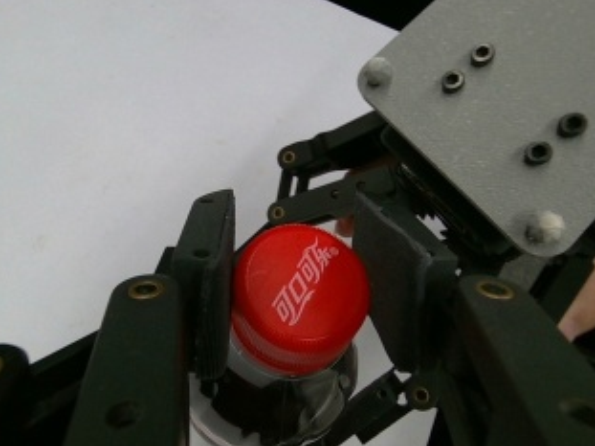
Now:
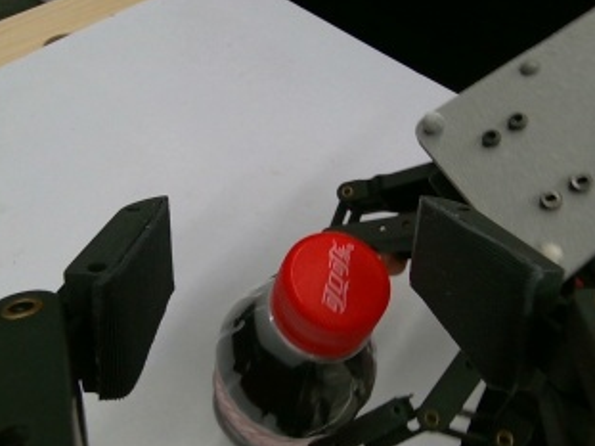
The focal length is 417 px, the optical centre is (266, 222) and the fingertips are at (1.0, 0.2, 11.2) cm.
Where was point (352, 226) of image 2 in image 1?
[301, 197]
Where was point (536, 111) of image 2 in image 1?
[504, 39]
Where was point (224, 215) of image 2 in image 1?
[171, 196]
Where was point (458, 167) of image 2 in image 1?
[416, 124]
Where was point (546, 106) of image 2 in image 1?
[515, 30]
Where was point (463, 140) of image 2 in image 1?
[418, 89]
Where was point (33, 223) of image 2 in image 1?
out of view
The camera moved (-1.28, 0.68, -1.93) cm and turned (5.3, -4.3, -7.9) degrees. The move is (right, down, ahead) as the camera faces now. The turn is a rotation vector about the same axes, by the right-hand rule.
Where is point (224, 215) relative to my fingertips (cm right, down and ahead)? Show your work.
Same point in image 1: (171, 196)
Lens distortion: small
Corrected for the turn = (171, 196) rotated by (-5.3, 4.3, 7.9) degrees = (205, 224)
Parallax in x = 205 - 224 = -19 px
Pixels from centre = 205 - 266 = -61 px
Depth = (focal length · move right - pixels from centre · move ahead) / parallax = (417 · (-1.28) - (-61) · (-1.93)) / (-19) = (-533.76 - 117.73) / (-19) = -651.49 / (-19) = 34.3 cm
Right of the camera = (x - centre x) · depth / focal length = (224 - 266) · 34.3 / 417 = -3.5 cm
Down from the camera = (y - centre y) · depth / focal length = (215 - 222) · 34.3 / 417 = -0.6 cm
From the fingertips = (right, down, depth) - fingertips = (-3.5, -0.6, 34.3) - (1.0, 0.2, 11.2) = (-4.5, -0.8, 23.1) cm
Between the fingers? no
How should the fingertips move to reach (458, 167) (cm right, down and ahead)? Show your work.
Same point in image 1: (416, 124)
Lens distortion: small
Corrected for the turn = (416, 124) rotated by (-5.3, 4.3, 7.9) degrees = (459, 185)
Parallax in y = 185 - 167 = 18 px
Pixels from centre = 185 - 222 = -37 px
Depth = (focal length · move down - pixels from centre · move ahead) / parallax = (417 · 0.68 - (-37) · (-1.93)) / 18 = (283.56 - 71.41) / 18 = 212.15 / 18 = 11.8 cm
Right of the camera = (x - centre x) · depth / focal length = (458 - 266) · 11.8 / 417 = 5.4 cm
Down from the camera = (y - centre y) · depth / focal length = (167 - 222) · 11.8 / 417 = -1.6 cm
From the fingertips = (right, down, depth) - fingertips = (5.4, -1.6, 11.8) - (1.0, 0.2, 11.2) = (4.4, -1.8, 0.6) cm
Between the fingers? maybe
